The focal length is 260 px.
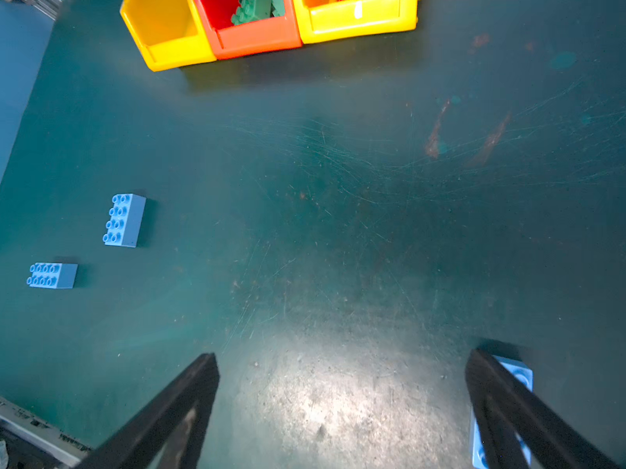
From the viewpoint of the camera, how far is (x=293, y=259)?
270 millimetres

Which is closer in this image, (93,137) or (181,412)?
(181,412)

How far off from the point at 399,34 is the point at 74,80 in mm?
590

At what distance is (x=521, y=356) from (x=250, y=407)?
0.767 ft

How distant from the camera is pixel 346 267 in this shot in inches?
9.73

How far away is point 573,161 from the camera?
188 millimetres

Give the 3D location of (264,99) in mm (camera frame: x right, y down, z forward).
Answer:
(-59, -156, 320)

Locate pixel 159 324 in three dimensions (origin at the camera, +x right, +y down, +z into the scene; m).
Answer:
(-0.177, 0.097, 0.326)

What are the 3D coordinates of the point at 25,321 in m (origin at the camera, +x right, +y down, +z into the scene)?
(-0.419, 0.117, 0.426)

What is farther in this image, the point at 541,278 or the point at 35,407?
the point at 35,407

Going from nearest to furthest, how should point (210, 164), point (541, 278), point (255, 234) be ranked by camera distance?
point (541, 278), point (255, 234), point (210, 164)

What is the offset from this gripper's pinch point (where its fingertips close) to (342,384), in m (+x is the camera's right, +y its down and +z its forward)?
(0.020, 0.076, 0.136)

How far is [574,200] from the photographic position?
18.4cm

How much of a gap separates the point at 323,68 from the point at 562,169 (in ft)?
0.813

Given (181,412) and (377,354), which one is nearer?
(181,412)

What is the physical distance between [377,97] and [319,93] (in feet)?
0.221

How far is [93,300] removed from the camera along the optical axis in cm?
37.6

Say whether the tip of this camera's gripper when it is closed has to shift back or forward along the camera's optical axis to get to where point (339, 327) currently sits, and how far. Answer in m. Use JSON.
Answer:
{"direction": "forward", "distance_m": 0.144}

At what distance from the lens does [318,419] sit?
237mm

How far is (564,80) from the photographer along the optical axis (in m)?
0.197

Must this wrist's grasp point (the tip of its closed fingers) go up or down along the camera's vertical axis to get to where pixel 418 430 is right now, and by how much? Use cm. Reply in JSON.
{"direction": "down", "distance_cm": 9.6}

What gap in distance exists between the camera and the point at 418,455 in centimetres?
20.3

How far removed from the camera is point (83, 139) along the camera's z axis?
45.8 centimetres

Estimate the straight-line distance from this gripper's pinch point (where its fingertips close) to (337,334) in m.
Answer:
0.150

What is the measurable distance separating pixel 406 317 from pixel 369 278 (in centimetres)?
4.3

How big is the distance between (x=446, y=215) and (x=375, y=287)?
0.281 ft

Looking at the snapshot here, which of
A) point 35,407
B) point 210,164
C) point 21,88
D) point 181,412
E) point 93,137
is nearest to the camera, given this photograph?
point 181,412
